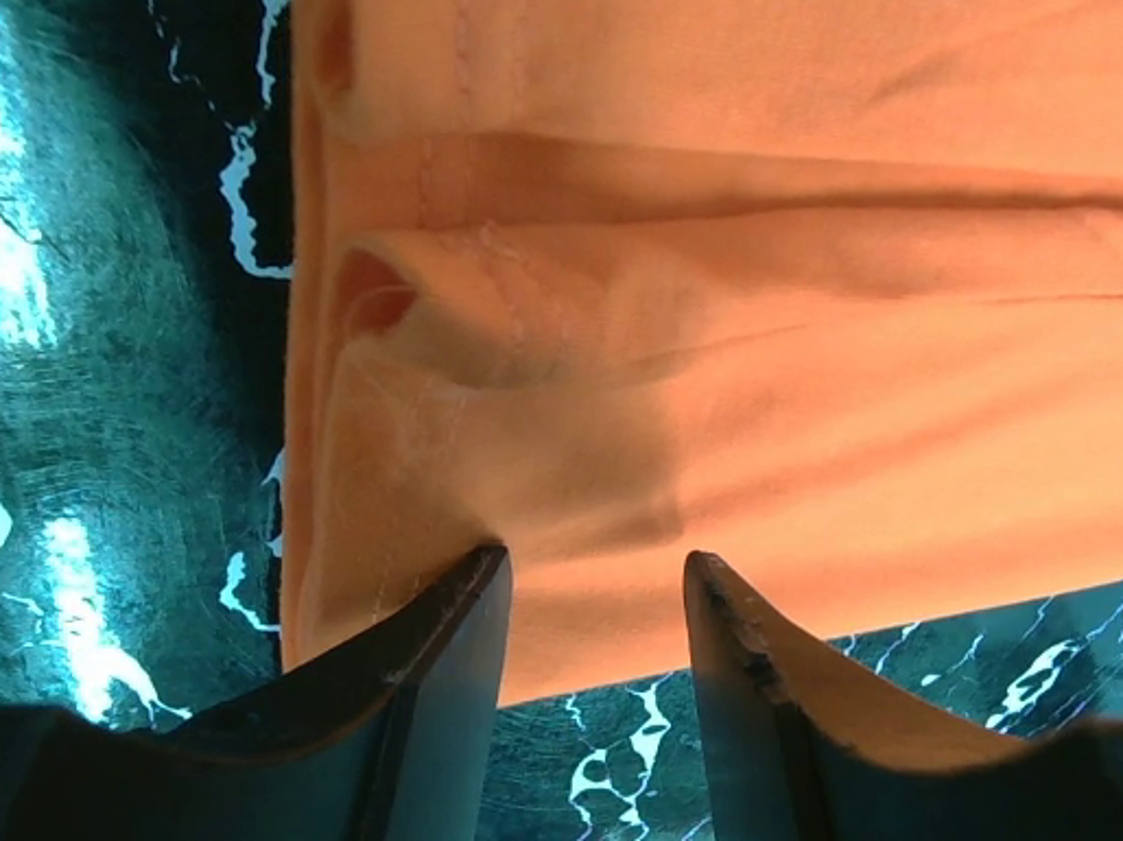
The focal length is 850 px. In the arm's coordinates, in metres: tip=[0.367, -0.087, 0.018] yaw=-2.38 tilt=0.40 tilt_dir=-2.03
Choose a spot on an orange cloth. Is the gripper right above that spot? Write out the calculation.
Orange cloth: pixel (846, 261)
Going straight down, the gripper lands at: (582, 553)
Gap right in the picture ≈ 0.038 m
Gap up in the picture ≈ 0.055 m
Picture right, in the arm's axes = (cos(yaw), sin(yaw)) = (cos(-2.38), sin(-2.38)) = (-0.724, -0.690)
Picture up, in the arm's axes = (-sin(yaw), cos(yaw)) = (0.690, -0.724)
Move = gap right × picture right + gap up × picture up = 0.038 × (-0.724, -0.690) + 0.055 × (0.690, -0.724) = (0.010, -0.066) m
Target = tip + move = (0.367, -0.087) + (0.010, -0.066) = (0.377, -0.153) m
Length of the move = √(0.010² + (-0.066)²) = 0.067 m
Lined up (within 0.02 m)? 0.067 ≥ 0.02, so no
